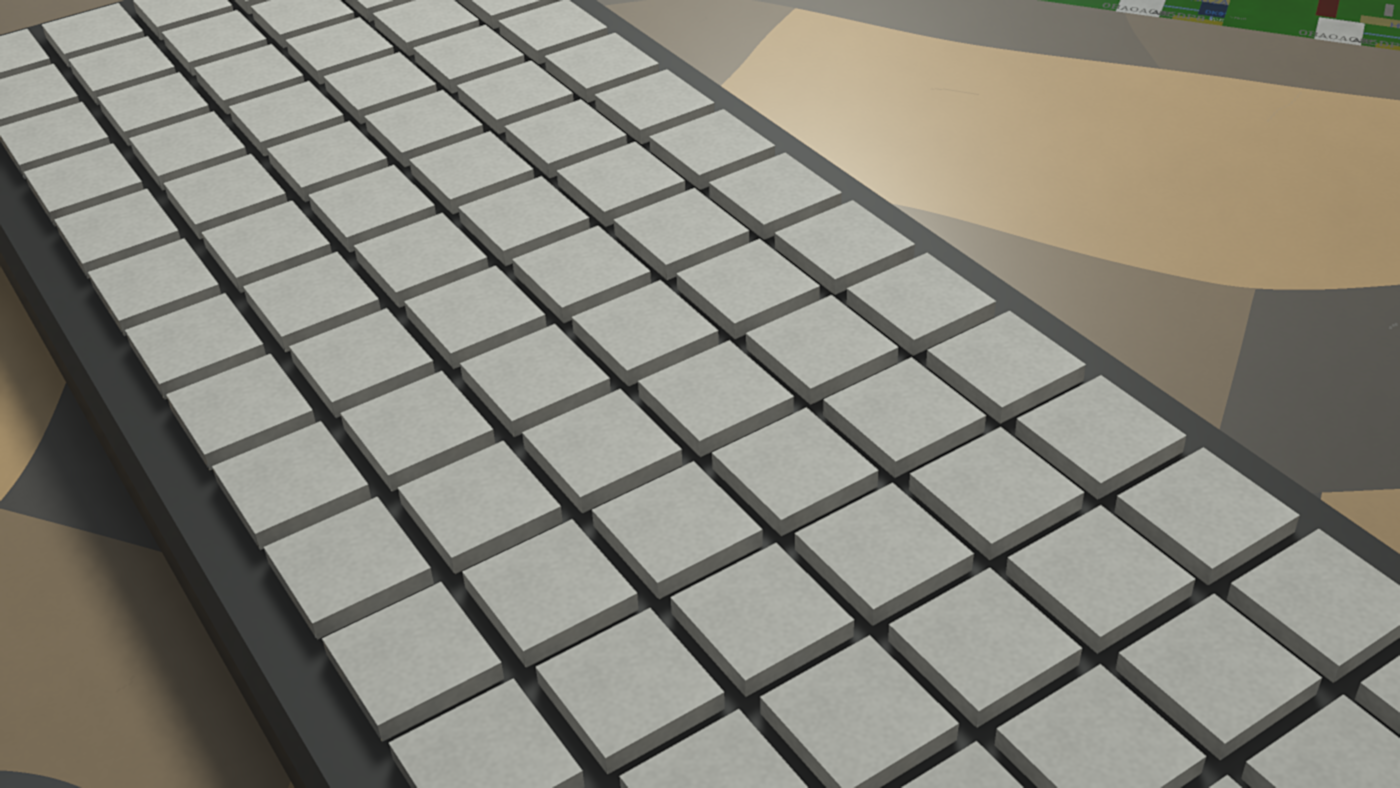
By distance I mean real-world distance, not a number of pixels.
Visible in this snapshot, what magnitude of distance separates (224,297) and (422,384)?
4.1cm

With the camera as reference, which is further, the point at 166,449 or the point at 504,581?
the point at 166,449

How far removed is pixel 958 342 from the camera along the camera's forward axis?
227 millimetres

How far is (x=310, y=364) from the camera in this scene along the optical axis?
0.229 meters

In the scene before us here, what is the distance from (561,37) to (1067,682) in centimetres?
17.7

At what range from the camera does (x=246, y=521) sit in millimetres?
205

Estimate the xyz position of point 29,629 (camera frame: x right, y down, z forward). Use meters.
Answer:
(-0.092, 0.032, 0.213)

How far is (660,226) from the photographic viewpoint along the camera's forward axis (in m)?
0.254

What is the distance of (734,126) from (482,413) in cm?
8.3

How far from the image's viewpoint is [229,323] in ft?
0.779

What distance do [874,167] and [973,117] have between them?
2.8 cm

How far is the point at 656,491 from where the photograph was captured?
0.674ft

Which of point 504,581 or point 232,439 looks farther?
point 232,439

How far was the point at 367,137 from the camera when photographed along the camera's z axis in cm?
28.5

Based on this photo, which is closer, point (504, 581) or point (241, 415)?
point (504, 581)

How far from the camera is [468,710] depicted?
0.585ft

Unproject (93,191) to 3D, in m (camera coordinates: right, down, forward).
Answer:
(-0.105, -0.035, 0.268)

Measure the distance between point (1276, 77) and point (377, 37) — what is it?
18.3 cm

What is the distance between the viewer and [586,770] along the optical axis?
17.5 centimetres

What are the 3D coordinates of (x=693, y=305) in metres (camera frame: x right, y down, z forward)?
(-0.001, -0.014, 0.242)
